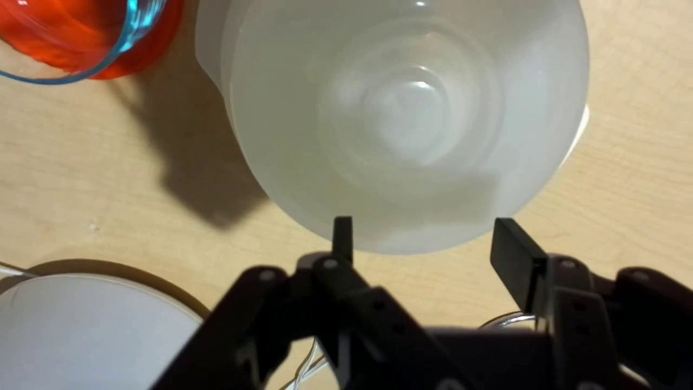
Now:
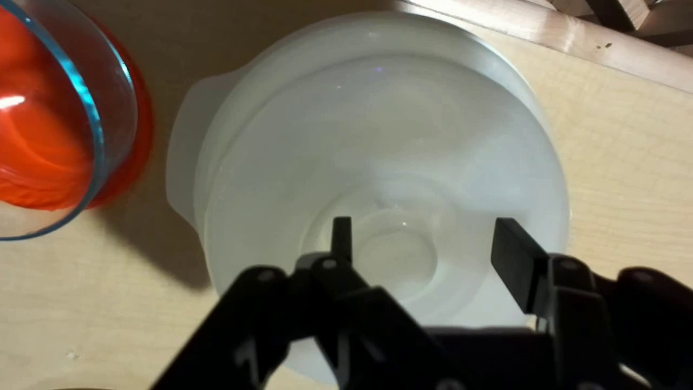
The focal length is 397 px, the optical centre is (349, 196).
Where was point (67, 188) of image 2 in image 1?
[97, 53]
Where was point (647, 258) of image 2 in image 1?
[657, 196]
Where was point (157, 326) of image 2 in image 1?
[174, 207]
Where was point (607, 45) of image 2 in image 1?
out of view
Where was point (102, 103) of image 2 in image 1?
out of view
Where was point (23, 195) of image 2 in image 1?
[55, 55]
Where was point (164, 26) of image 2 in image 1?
out of view
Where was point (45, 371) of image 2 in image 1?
[68, 239]
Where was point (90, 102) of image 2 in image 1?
out of view
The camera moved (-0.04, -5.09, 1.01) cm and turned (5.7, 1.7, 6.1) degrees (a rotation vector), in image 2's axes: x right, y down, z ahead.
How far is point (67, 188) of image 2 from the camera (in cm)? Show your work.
Match in image 1: (97, 53)
Lens distortion: small
Corrected for the turn = (97, 53) rotated by (-5.7, -1.7, -6.1) degrees = (76, 121)
Shift in y = 121 - 188 = -67 px
Pixels from centre = 121 - 196 = -75 px
Depth = (focal length × move down - pixels from centre × move ahead) / shift = (397 × (-5.09) - (-75) × 1.01) / (-67) = (-2020.73 - (-75.75)) / (-67) = -1944.98 / (-67) = 29.0 cm
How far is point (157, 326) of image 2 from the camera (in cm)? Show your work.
Match in image 1: (174, 207)
Lens distortion: small
Corrected for the turn = (174, 207) rotated by (-5.7, -1.7, -6.1) degrees = (162, 267)
Shift in y = 267 - 326 = -59 px
Pixels from centre = 267 - 196 = 71 px
Depth = (focal length × move down - pixels from centre × move ahead) / shift = (397 × (-5.09) - 71 × 1.01) / (-59) = (-2020.73 - 71.71) / (-59) = -2092.44 / (-59) = 35.5 cm
